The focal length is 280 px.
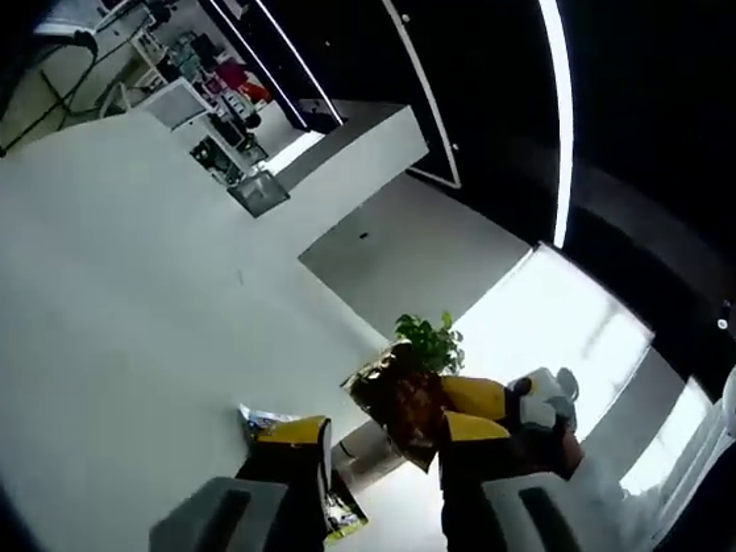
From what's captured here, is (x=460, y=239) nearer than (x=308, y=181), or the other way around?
(x=308, y=181)

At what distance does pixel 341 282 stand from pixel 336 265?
0.296 m

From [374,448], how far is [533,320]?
2.681m

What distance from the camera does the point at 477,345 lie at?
2.505m

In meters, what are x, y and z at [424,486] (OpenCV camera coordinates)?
(0.102, 0.401, 0.411)

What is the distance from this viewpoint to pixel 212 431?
18.4 centimetres

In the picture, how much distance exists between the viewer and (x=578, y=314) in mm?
2194

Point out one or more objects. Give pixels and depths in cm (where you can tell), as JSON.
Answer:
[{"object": "white tabletop", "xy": [117, 341]}, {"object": "small printed sachet", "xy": [265, 423], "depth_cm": 25.1}]

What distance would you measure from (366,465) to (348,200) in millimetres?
3099

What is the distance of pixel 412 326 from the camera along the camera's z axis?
1.201 m

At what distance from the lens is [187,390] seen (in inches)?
7.66

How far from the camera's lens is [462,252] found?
3083 mm

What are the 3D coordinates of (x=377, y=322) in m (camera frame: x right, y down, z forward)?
(0.099, 0.503, 3.018)

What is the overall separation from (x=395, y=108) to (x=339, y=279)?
2.233 metres

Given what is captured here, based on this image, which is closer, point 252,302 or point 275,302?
point 252,302

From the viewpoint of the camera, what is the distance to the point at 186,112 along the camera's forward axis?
3.904 feet

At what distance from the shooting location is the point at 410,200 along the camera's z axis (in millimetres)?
3826

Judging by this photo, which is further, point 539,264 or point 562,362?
point 539,264
